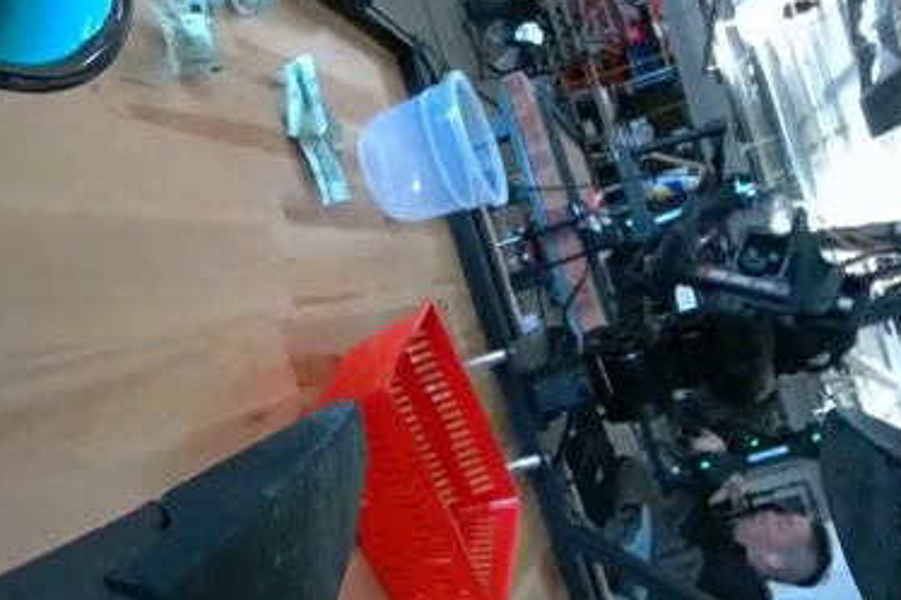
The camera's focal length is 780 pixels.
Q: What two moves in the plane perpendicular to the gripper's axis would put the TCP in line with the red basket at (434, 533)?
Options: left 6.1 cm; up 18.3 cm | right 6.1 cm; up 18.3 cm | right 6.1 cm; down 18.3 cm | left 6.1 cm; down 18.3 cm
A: left 6.1 cm; down 18.3 cm
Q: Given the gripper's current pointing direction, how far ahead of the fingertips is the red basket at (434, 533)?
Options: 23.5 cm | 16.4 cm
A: 23.5 cm
